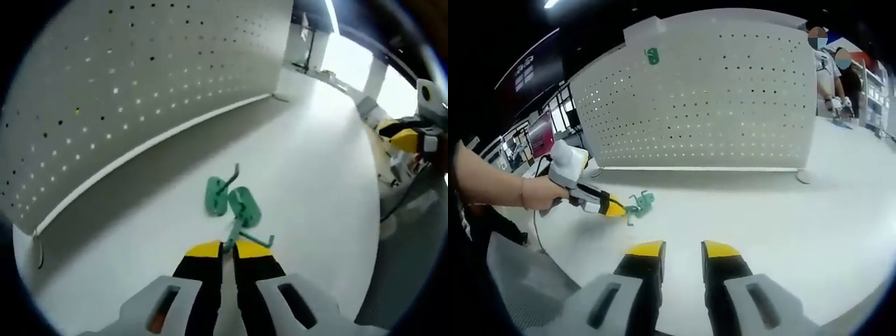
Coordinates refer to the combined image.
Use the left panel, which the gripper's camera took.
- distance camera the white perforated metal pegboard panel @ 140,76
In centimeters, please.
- 13.0 centimeters.
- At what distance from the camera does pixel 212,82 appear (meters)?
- 0.225 meters.
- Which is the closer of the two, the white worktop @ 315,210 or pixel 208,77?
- The white worktop @ 315,210.
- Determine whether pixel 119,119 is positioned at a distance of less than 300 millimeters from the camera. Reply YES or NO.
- YES.
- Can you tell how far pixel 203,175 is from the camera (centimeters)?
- 18.0 centimeters.
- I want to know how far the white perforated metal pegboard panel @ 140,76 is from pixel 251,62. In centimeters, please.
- 23.9 centimeters.
